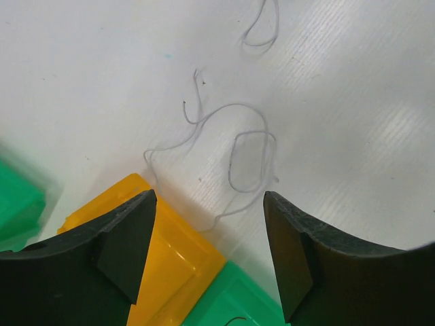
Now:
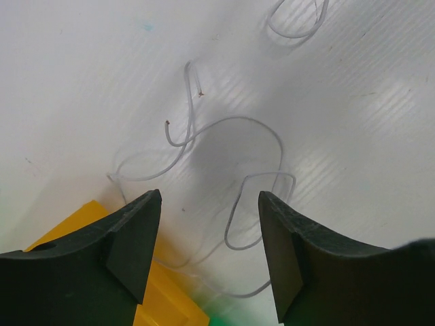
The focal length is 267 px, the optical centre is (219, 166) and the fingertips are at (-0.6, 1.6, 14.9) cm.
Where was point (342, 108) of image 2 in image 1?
[300, 88]
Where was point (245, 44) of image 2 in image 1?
[231, 56]
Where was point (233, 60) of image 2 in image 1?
[224, 68]
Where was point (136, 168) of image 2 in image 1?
[164, 147]
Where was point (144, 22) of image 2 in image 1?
[166, 53]
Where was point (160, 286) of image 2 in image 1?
[182, 226]
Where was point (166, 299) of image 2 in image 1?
[188, 237]
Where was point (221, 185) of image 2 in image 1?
[226, 153]
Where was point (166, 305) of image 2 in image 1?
[189, 242]
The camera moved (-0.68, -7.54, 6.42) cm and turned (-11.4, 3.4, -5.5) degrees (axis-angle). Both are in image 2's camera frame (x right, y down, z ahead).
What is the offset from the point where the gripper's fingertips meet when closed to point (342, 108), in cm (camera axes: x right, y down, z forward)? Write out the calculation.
Same point in image 1: (300, 88)
Lens distortion: small
Without the rotation = (300, 88) rotated by (11.4, -3.4, 5.5) degrees = (299, 36)
Parallax in y = 36 - 108 = -72 px
Pixels from centre = 36 - 166 = -130 px
Depth = (focal length * move down - pixels from centre * move ahead) / parallax = (267 * (-7.54) - (-130) * 6.42) / (-72) = (-2013.18 - (-834.6)) / (-72) = -1178.58 / (-72) = 16.4 cm
Right of the camera = (x - centre x) * depth / focal length = (342 - 219) * 16.4 / 267 = 7.6 cm
Down from the camera = (y - centre y) * depth / focal length = (108 - 166) * 16.4 / 267 = -3.6 cm
Offset = (right, down, depth) - fingertips = (7.6, -3.6, 16.4) - (-0.6, 1.6, 14.9) = (8.2, -5.2, 1.5) cm
Between the fingers? no
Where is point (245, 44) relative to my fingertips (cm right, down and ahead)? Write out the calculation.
Same point in image 1: (231, 56)
Lens distortion: small
Without the rotation = (231, 56) rotated by (11.4, -3.4, 5.5) degrees = (230, -11)
Parallax in y = -11 - 44 = -55 px
Pixels from centre = -11 - 166 = -177 px
Depth = (focal length * move down - pixels from centre * move ahead) / parallax = (267 * (-7.54) - (-177) * 6.42) / (-55) = (-2013.18 - (-1136.34)) / (-55) = -876.84 / (-55) = 15.9 cm
Right of the camera = (x - centre x) * depth / focal length = (245 - 219) * 15.9 / 267 = 1.5 cm
Down from the camera = (y - centre y) * depth / focal length = (44 - 166) * 15.9 / 267 = -7.3 cm
Offset = (right, down, depth) - fingertips = (1.5, -7.3, 15.9) - (-0.6, 1.6, 14.9) = (2.1, -8.9, 1.0) cm
Between the fingers? no
